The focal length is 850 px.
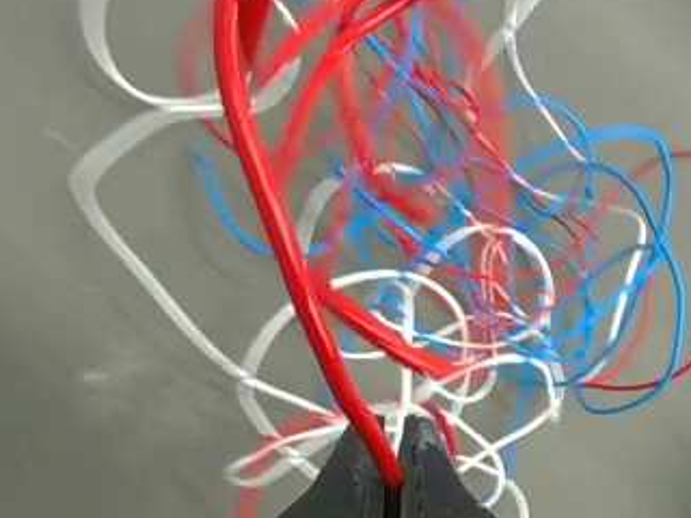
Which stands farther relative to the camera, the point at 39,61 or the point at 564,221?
the point at 564,221

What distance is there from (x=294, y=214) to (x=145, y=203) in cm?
5.6

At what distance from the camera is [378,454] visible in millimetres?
118

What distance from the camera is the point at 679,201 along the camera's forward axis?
426 mm

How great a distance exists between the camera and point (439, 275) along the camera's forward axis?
1.119 feet

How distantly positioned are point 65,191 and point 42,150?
0.015m

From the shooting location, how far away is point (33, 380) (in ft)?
0.860

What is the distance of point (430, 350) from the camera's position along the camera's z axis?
0.327m

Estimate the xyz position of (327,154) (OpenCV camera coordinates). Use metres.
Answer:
(-0.007, -0.040, 0.336)

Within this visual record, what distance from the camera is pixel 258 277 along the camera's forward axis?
1.008ft

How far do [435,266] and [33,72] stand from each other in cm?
16.2

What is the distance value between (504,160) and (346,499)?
295 mm

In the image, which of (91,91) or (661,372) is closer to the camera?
(91,91)

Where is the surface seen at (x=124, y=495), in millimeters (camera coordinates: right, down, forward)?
(-69, 75, 263)

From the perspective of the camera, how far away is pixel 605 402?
363 mm

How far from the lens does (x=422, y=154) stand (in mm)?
358

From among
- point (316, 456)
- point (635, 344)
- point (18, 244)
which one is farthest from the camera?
point (635, 344)

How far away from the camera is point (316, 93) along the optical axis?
0.334 m

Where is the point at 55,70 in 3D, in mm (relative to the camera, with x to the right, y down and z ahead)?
(-98, -63, 297)

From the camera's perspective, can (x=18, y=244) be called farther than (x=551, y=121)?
No

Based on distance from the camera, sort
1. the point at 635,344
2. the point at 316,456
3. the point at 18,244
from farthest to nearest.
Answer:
1. the point at 635,344
2. the point at 316,456
3. the point at 18,244

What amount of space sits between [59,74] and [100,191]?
43mm

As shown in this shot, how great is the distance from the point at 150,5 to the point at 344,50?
0.076 metres
